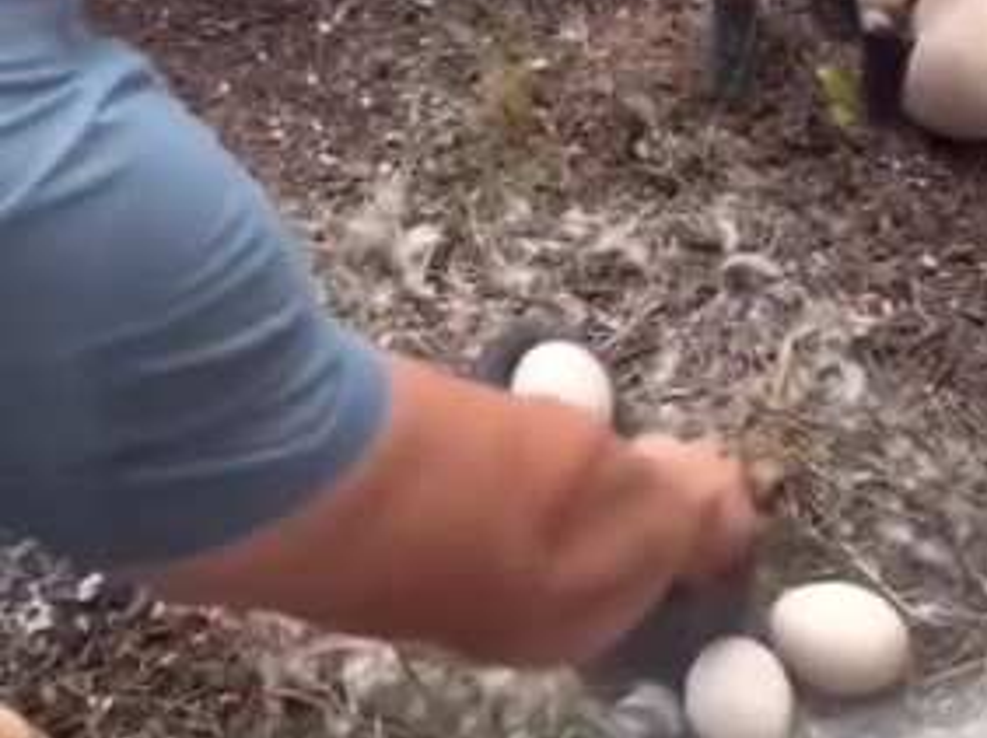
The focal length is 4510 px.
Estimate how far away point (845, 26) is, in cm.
324.2
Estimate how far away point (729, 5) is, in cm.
316.2
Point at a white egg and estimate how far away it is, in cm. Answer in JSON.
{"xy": [841, 638], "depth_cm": 251.3}
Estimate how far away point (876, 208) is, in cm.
297.7
